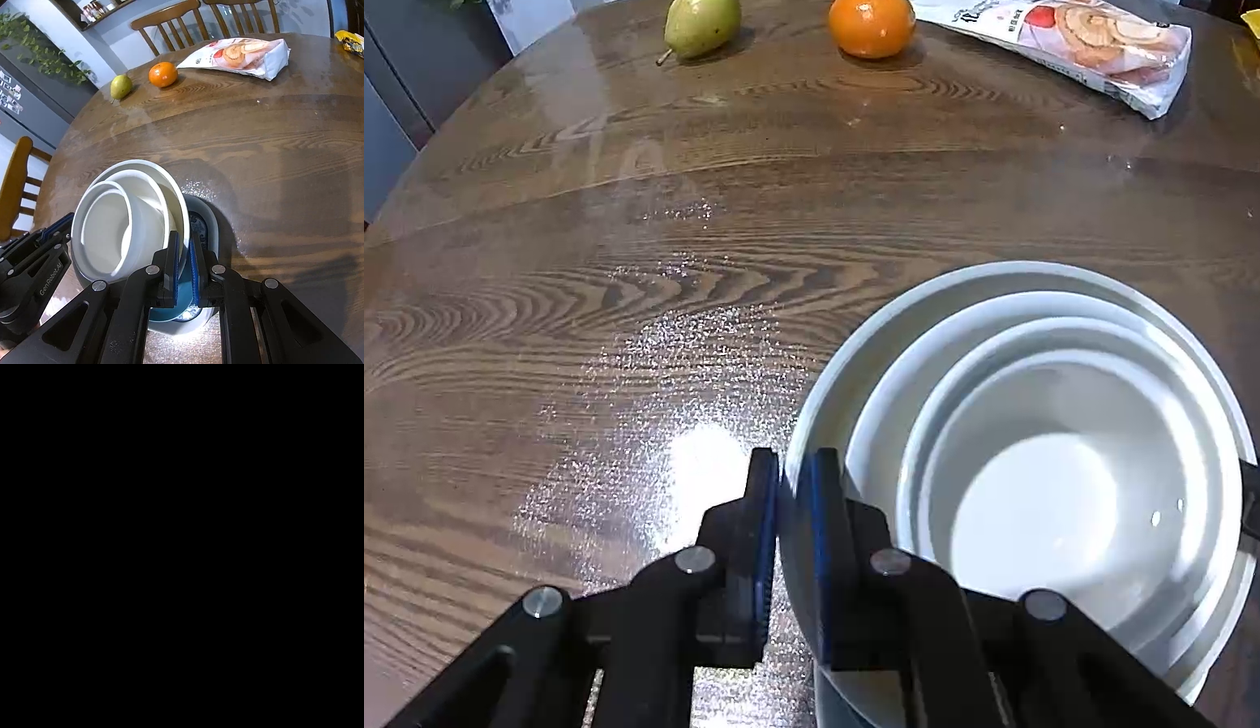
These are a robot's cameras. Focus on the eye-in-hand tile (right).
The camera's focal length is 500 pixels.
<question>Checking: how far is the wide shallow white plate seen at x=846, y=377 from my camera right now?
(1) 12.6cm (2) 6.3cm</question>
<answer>(1)</answer>
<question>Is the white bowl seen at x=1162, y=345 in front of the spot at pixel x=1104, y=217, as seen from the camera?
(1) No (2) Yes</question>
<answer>(2)</answer>
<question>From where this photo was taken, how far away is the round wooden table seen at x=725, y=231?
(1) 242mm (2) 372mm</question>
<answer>(1)</answer>
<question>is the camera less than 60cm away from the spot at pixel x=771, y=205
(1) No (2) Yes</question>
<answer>(2)</answer>
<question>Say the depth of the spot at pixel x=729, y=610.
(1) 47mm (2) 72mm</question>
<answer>(2)</answer>
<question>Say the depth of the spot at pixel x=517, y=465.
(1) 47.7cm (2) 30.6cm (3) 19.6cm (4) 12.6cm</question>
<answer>(3)</answer>
